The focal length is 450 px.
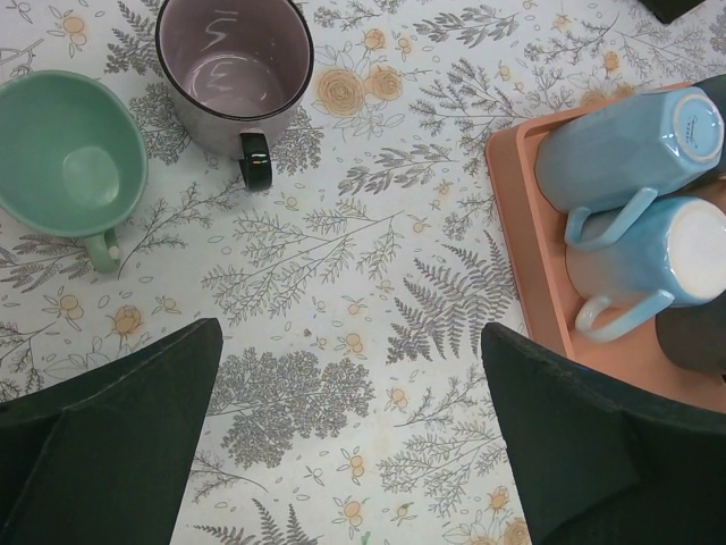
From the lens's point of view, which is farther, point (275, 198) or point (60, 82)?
point (275, 198)

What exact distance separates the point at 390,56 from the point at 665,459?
378 mm

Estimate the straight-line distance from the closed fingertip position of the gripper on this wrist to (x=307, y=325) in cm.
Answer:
19.9

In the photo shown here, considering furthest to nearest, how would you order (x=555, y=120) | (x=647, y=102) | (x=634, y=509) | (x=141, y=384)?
1. (x=555, y=120)
2. (x=647, y=102)
3. (x=141, y=384)
4. (x=634, y=509)

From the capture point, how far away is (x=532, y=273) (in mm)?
377

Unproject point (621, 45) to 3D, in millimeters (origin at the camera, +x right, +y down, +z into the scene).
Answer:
(272, -235, 448)

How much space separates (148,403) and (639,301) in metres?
0.358

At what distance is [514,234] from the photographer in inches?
15.22

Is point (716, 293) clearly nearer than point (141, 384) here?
No

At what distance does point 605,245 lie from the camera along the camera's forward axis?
348 millimetres

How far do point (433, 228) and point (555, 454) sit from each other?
0.968 ft

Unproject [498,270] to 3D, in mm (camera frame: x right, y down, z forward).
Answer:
(128, -5, 394)

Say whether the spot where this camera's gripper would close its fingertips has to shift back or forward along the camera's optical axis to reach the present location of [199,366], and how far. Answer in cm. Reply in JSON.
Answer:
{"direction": "back", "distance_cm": 1.9}

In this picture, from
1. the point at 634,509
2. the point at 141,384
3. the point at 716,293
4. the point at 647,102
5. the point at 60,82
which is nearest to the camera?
the point at 634,509

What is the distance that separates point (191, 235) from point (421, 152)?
19.9 centimetres

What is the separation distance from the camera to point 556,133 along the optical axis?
0.379 m

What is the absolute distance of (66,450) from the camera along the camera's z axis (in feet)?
0.234

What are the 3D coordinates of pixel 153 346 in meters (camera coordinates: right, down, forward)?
(-0.052, 0.018, 0.115)

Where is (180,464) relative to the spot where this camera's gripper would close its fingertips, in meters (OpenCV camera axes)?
(-0.045, 0.032, -0.032)

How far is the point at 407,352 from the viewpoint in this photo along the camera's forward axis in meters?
0.366

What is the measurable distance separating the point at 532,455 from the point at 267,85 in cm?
31.5

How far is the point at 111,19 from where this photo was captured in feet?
1.034

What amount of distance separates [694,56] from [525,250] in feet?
1.065

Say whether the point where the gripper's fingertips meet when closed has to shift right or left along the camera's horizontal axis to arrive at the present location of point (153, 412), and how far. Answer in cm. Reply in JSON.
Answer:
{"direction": "left", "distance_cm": 4.5}

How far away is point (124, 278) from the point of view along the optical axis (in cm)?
30.9

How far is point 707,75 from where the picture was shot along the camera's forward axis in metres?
0.480

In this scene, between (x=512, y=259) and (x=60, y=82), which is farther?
(x=512, y=259)
